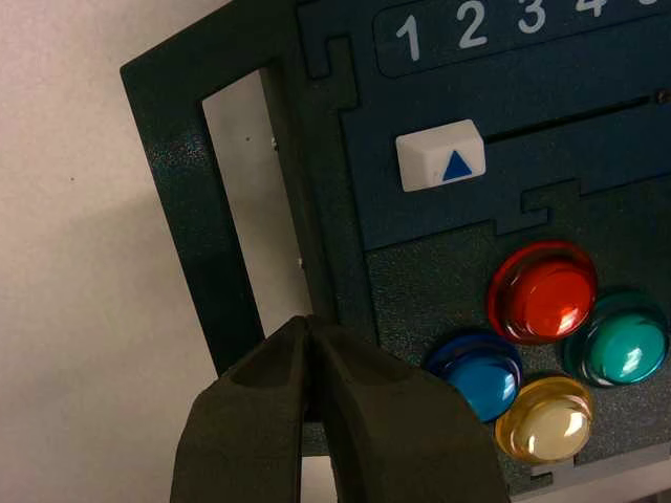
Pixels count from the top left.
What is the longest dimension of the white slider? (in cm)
2.0 cm
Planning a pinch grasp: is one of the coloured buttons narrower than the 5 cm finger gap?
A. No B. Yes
B.
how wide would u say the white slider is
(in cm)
1.4 cm
